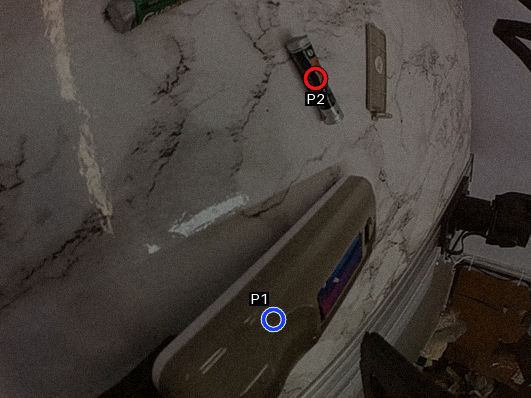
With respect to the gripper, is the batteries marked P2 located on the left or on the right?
Right
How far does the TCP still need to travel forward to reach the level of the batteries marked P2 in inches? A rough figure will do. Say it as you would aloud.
Two inches
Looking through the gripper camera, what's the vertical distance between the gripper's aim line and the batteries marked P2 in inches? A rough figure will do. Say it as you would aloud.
Up: four inches
